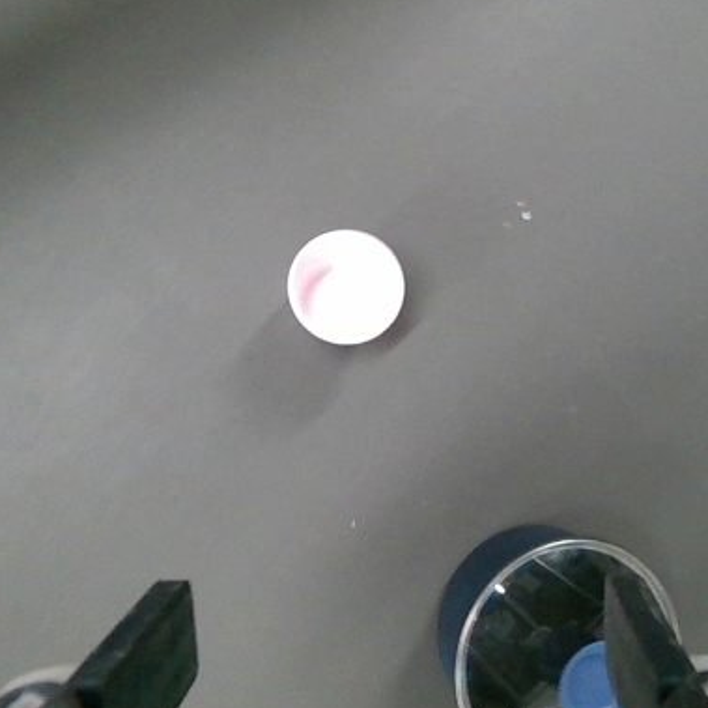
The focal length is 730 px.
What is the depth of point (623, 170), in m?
0.630
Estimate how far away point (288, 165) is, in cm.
55.8
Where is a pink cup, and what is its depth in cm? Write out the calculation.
Position in the image: (346, 286)
Opposite edges: (286, 287), (404, 287)
Span in the image = 404 − 286 = 118 px
Actual span ≈ 7.8 cm
Distance from the camera = focal length × actual span ÷ span in the image = 730 × 7.8 ÷ 118 = 48.3 cm
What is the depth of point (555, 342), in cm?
60.7
